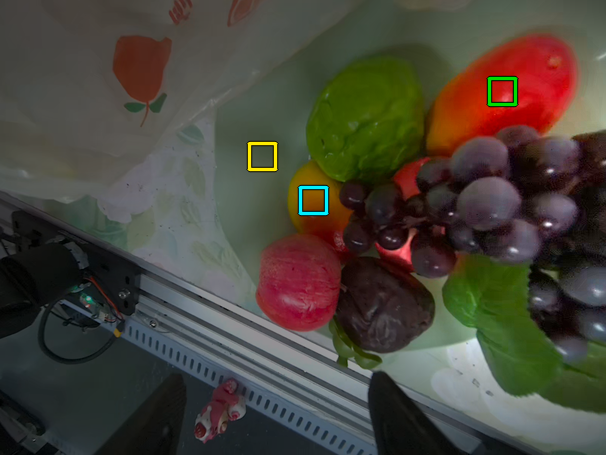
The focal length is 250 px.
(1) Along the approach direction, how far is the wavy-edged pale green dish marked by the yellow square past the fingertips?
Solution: Looking down the gripper's axis, the fingertips are behind the wavy-edged pale green dish marked by the yellow square by 13.3 cm.
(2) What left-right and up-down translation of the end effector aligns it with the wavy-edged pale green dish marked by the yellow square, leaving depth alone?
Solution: Lining the jaws up with the wavy-edged pale green dish marked by the yellow square requires a translation of 0.8 cm left and 5.4 cm up.
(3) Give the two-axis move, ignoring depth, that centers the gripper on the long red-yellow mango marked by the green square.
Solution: To center the long red-yellow mango marked by the green square on the tool axis, the gripper moves 10.3 cm right and 9.2 cm up.
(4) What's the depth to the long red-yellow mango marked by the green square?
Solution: The camera's distance to the long red-yellow mango marked by the green square comes out to 11.5 cm.
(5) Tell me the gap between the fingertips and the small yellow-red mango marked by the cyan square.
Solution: Straight-line range from the fingertips to the small yellow-red mango marked by the cyan square: 12.0 cm.
